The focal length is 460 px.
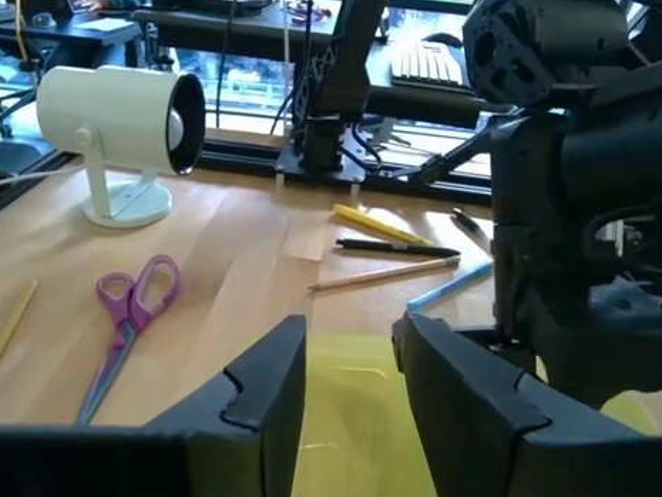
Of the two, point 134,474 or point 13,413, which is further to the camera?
point 13,413

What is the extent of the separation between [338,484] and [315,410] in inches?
2.33

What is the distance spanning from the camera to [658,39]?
0.56 m

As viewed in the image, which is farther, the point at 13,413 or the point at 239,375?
the point at 13,413

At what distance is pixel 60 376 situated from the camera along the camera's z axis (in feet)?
1.11

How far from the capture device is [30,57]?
180.2 cm

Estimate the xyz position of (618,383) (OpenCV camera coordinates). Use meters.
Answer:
(0.129, 0.061, 0.215)

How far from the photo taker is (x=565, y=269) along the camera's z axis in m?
0.24

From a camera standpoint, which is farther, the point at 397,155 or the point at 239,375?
the point at 397,155

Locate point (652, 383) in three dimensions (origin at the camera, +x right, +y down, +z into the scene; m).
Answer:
(0.143, 0.061, 0.214)

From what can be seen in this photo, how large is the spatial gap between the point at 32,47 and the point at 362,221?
1.92m

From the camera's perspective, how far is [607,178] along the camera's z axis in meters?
0.21

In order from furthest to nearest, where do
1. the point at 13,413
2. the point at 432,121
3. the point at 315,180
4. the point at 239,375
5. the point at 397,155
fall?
the point at 432,121 > the point at 397,155 > the point at 315,180 > the point at 13,413 > the point at 239,375

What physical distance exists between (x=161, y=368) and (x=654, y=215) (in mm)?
332

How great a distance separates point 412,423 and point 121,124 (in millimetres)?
388

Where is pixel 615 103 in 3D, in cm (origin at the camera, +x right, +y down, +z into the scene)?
(12.7, -6.5, 21.6)

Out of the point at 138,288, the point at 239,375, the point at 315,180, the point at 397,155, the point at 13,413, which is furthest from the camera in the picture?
the point at 397,155

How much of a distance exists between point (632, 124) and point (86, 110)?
0.46m

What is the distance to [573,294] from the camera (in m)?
0.23

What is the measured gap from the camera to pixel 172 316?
411 mm

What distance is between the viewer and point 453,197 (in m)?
0.69

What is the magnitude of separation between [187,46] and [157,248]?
2.186ft

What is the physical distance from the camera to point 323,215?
23.95 inches
